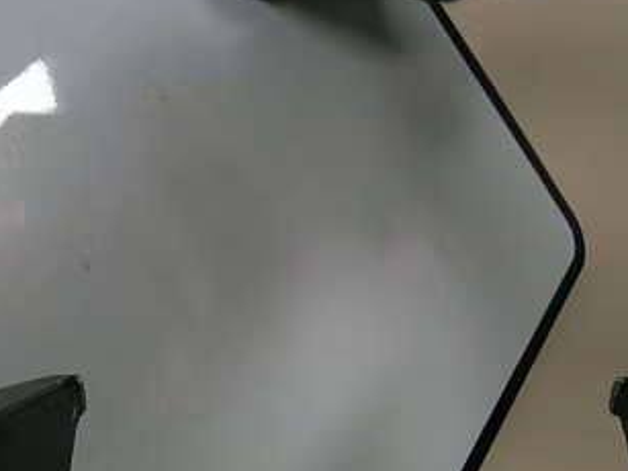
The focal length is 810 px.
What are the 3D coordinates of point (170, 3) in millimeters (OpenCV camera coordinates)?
(-31, -49, 179)

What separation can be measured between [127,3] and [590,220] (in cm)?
16.5

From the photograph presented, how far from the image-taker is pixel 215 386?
0.16 m

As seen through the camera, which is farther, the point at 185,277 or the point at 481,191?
the point at 481,191

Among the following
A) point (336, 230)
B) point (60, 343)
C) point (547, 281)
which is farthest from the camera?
point (547, 281)

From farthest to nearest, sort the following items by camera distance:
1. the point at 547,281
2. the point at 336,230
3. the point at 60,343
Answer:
the point at 547,281, the point at 336,230, the point at 60,343

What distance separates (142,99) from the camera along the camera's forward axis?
166mm

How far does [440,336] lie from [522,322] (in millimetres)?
37

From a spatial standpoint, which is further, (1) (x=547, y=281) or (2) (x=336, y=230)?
(1) (x=547, y=281)

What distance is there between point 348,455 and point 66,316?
0.231 feet

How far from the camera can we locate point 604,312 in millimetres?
245

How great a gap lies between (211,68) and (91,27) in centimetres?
2.9

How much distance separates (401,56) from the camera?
0.748 ft

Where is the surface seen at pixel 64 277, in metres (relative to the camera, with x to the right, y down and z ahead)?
(-0.044, 0.008, 0.142)

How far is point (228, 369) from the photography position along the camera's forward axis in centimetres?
16.0

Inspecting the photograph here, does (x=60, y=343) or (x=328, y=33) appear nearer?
(x=60, y=343)

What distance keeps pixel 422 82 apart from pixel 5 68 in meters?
0.12

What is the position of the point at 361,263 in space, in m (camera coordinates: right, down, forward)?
(0.011, 0.007, 0.195)

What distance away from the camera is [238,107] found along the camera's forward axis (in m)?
0.18

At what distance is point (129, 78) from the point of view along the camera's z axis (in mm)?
165

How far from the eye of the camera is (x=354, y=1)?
22.1cm

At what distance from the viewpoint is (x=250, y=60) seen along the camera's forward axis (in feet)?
0.62
